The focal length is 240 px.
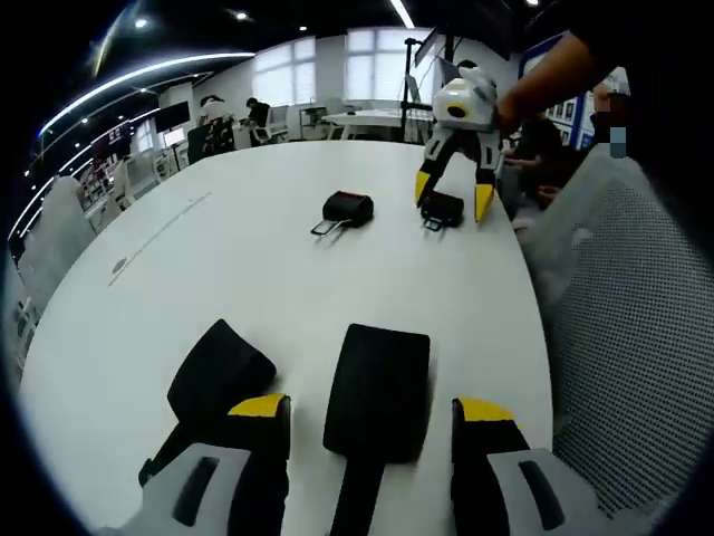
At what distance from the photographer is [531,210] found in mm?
623

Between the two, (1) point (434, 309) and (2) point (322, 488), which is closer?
(2) point (322, 488)

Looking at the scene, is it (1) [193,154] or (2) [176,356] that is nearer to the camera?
(2) [176,356]

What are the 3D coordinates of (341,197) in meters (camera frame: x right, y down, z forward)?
(-0.033, -0.107, 0.265)

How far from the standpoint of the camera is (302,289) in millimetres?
198

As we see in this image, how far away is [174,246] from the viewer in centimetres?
26.1

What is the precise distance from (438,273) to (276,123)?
437.0 cm

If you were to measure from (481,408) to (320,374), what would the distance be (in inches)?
3.92

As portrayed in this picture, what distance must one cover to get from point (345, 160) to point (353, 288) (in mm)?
403

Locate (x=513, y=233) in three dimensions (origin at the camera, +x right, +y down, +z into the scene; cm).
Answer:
(18.9, -7.1, 26.7)

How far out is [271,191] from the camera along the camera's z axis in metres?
0.362

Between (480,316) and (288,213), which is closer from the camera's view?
(480,316)

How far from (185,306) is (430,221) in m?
0.287

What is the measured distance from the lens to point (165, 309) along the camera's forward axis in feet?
0.585

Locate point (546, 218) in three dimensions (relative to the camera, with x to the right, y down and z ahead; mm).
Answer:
(224, -89, 233)

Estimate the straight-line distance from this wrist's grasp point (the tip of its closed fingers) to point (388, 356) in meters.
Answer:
0.024

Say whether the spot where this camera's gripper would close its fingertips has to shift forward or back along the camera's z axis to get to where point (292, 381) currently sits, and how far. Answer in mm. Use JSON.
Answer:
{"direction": "forward", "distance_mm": 26}

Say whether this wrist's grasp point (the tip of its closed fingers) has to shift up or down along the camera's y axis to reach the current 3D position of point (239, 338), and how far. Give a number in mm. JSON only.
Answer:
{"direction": "up", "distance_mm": 27}

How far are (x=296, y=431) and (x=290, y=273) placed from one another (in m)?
0.141

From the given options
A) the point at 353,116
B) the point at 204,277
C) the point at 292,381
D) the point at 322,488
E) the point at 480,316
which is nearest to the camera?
the point at 322,488

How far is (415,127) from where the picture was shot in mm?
1631

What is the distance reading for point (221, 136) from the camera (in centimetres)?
202.7

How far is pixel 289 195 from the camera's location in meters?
0.341

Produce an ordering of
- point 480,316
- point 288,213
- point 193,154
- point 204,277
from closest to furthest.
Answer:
point 480,316
point 204,277
point 288,213
point 193,154

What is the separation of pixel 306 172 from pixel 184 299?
1.130ft

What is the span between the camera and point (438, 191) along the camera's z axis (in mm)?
350

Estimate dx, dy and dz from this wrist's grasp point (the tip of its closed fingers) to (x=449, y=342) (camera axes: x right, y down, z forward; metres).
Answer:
(0.053, -0.019, 0.047)
